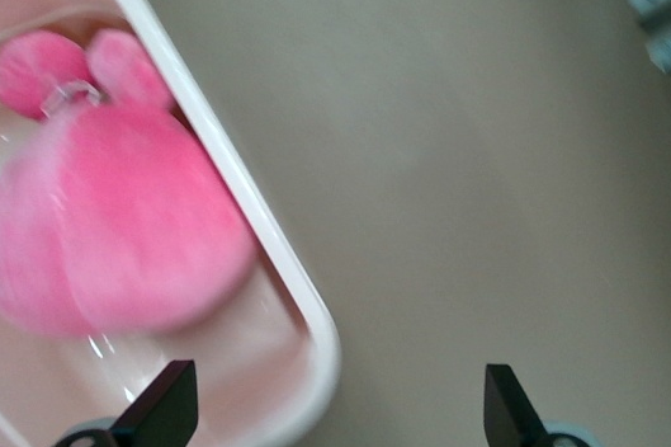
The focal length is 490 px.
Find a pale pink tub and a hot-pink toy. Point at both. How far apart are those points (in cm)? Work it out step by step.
Pale pink tub: pixel (264, 353), depth ~ 40.3 cm
Hot-pink toy: pixel (109, 230), depth ~ 29.8 cm
Difference in the image plane ~ 12.9 cm
Depth difference = 40.3 - 29.8 = 10.5 cm
Total distance = sqrt(difference in the image plane**2 + depth difference**2) = sqrt(12.9**2 + 10.5**2) = 16.6 cm
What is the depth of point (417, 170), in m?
0.444
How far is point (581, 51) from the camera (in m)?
0.461
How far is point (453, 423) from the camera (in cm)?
44.3
